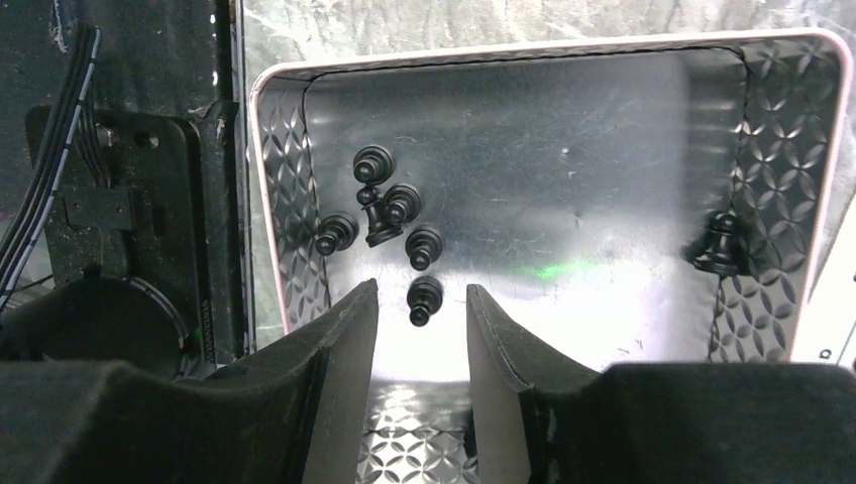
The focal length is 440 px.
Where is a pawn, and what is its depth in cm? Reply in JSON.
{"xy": [718, 259], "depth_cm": 17.0}
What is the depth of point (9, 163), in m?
0.191
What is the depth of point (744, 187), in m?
0.166
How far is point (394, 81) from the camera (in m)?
0.171
